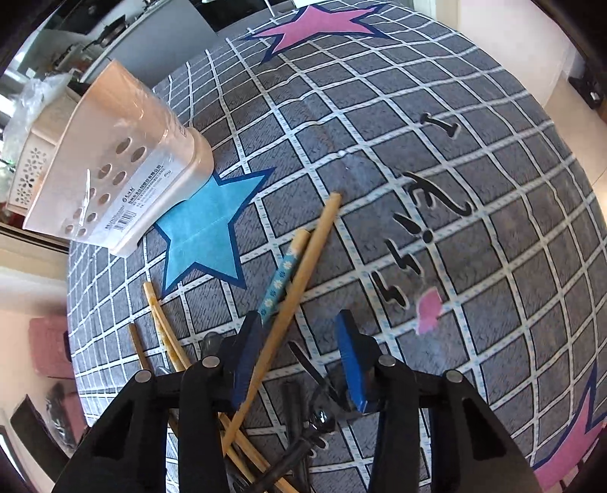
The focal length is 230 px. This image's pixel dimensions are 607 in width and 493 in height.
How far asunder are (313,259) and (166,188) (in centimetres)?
13.8

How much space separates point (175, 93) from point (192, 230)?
0.917 feet

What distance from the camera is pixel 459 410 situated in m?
0.049

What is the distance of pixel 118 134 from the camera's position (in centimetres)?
10.3

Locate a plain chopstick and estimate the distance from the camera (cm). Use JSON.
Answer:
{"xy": [303, 265], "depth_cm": 13.4}

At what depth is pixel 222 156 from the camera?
7.27 inches

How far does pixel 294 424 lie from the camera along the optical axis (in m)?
0.121

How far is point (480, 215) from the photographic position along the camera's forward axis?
0.108 m

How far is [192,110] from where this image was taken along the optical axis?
0.742 ft

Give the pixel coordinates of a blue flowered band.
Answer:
(279, 284)

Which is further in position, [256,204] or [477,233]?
[256,204]

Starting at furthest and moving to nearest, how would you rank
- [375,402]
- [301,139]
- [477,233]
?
[301,139] → [477,233] → [375,402]

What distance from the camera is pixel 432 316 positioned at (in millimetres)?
110

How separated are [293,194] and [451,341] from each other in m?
0.135

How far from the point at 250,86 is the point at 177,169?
130 mm

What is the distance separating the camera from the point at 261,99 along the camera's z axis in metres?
0.186

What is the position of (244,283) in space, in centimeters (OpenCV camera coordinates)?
(-3.5, 1.6, 15.2)

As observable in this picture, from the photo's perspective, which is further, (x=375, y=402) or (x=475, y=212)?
(x=475, y=212)

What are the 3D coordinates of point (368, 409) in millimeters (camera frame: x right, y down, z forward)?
(25, 52, 66)
